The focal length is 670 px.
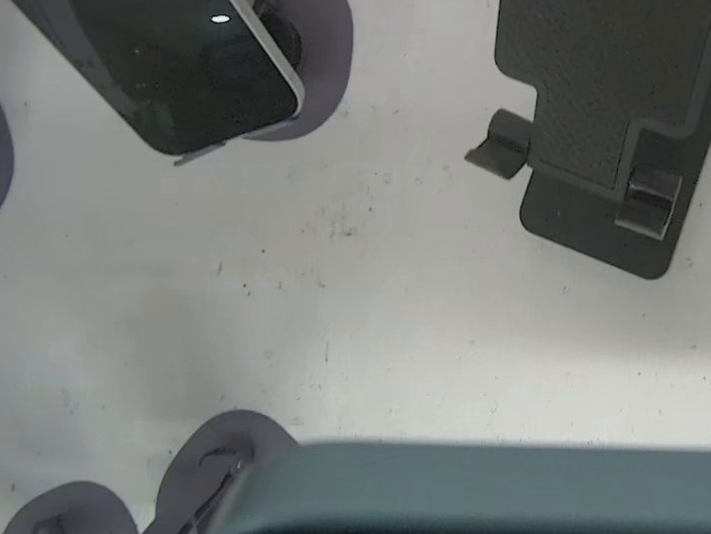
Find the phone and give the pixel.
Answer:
(604,486)

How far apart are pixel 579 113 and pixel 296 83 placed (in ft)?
0.45

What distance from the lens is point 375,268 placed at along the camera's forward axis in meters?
0.32

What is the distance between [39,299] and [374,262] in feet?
0.59

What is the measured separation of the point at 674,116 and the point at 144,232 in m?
0.28

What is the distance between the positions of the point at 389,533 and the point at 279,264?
0.28m

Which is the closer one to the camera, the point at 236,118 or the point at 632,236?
the point at 632,236

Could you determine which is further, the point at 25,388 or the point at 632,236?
the point at 25,388

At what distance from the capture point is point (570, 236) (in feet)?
0.90

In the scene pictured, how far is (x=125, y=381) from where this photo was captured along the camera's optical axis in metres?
0.38

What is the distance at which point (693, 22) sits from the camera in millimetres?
157

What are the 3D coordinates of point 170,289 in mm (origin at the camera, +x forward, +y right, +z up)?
(371, -83, -8)

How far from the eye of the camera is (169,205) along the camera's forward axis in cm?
37.3

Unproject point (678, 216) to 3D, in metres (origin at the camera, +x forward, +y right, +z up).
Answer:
(0.256, 0.134, 0.018)

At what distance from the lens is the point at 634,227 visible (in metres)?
0.26

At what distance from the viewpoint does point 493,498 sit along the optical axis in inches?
2.47

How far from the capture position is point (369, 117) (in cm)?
32.5
